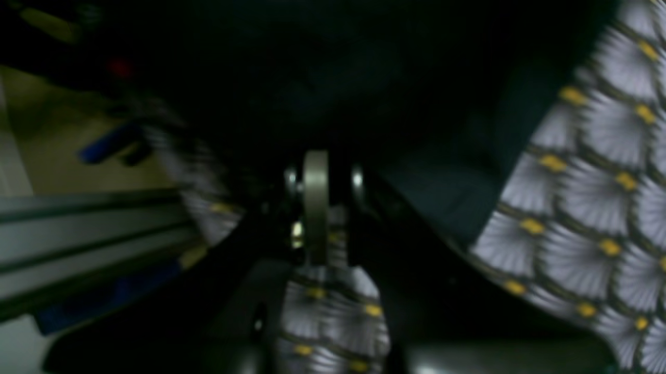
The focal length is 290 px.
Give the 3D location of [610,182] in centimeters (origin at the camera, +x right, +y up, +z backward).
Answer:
(11.1, 0.2, -11.3)

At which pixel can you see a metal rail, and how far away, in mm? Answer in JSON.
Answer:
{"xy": [88, 234], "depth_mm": 198}

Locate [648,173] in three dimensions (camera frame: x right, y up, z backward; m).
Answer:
(0.125, 0.006, -0.111)

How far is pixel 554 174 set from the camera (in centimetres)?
11.7

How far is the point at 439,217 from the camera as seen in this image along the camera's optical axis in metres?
0.128

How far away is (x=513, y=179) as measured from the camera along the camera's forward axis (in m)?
0.119

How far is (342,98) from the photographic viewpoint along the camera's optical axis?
130mm

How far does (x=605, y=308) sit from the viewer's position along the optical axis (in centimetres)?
11.6

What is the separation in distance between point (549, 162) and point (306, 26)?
118mm

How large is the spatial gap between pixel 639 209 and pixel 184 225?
31.4 centimetres

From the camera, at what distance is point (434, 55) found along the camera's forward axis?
0.121m

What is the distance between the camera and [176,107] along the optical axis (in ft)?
0.450

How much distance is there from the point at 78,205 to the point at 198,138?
0.454 feet

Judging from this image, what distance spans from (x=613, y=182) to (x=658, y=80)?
0.042m

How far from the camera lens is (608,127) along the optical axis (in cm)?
11.2
